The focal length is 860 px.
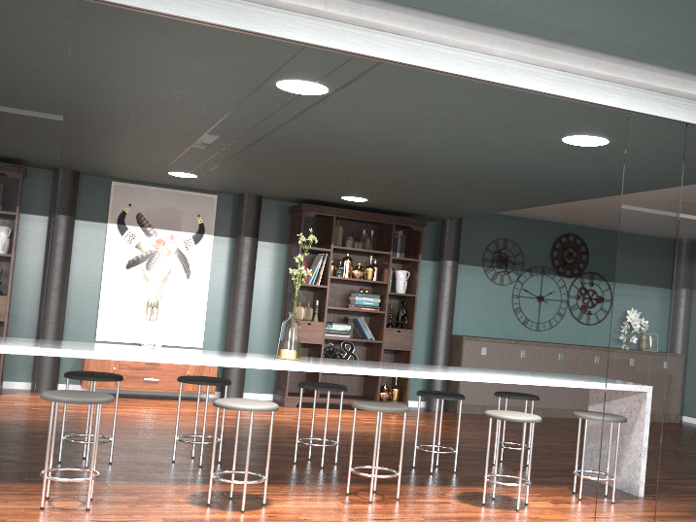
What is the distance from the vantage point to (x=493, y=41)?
9.84ft

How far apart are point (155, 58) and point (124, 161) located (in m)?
3.43

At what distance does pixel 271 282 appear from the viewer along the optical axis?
28.9 feet

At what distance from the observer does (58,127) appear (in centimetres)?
262

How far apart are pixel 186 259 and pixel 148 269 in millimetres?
375

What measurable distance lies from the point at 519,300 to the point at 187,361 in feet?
19.8

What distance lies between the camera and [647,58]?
10.3 feet

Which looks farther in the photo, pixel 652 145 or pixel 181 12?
pixel 652 145

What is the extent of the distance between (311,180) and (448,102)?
3.16 metres

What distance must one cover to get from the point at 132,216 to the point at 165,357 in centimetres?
425

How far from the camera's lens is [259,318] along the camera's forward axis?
8779 mm

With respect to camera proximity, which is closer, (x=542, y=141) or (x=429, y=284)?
(x=542, y=141)

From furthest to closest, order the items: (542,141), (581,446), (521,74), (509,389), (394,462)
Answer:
(509,389)
(581,446)
(394,462)
(542,141)
(521,74)

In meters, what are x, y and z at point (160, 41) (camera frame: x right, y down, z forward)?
(-0.76, -0.89, 3.57)

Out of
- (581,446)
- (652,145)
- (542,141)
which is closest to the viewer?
(652,145)

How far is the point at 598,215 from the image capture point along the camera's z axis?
9.00 meters

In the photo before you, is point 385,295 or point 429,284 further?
point 429,284

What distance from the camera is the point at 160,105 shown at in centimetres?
482

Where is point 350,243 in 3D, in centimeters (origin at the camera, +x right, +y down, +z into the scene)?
(3, -18, 872)

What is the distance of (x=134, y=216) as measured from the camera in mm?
8363

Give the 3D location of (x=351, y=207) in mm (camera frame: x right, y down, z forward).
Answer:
(38, -544, 8827)

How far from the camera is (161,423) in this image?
669cm

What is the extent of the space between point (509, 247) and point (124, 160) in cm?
455
